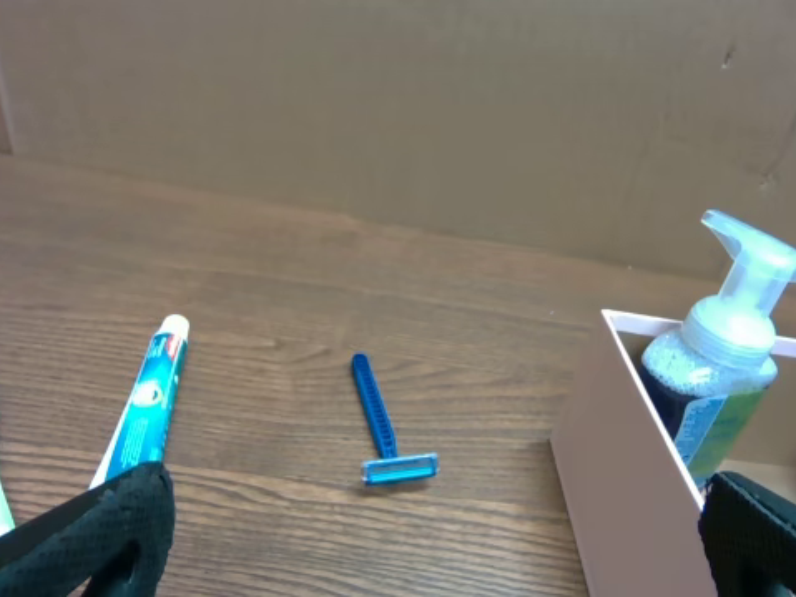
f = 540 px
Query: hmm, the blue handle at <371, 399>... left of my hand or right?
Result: Left.
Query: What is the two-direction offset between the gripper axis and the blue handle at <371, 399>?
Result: Left 4.6 cm and down 14.1 cm.
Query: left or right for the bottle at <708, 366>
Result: Right.
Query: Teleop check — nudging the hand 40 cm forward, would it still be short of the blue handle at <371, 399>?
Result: No.
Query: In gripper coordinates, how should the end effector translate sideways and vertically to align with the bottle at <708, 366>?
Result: Right 13.4 cm and down 7.7 cm.
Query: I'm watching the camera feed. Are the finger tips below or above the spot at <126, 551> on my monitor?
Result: Above.
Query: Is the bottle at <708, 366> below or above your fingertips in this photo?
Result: Above.
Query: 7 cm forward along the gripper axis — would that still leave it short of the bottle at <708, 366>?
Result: Yes.
